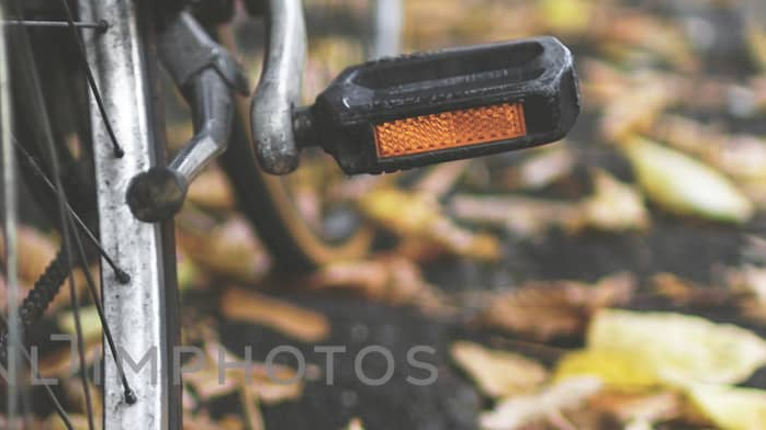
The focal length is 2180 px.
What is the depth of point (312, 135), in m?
0.736
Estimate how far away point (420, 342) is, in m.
1.061
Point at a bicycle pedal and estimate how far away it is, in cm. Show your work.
Pixel: (446, 104)
Edge pixels: (294, 132), (575, 83)
Apparent span = √((575 − 294)² + (132 − 83)²) = 285 px
Real span ≈ 9.4 cm
Depth = focal length × real span / apparent span = 2180 × 9.4 / 285 = 71.9 cm
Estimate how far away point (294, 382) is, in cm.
100.7
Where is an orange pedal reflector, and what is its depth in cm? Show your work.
Pixel: (449, 131)
Edge pixels: (376, 140), (525, 119)
Apparent span = √((525 − 376)² + (140 − 119)²) = 150 px
Real span ≈ 4.9 cm
Depth = focal length × real span / apparent span = 2180 × 4.9 / 150 = 71.2 cm
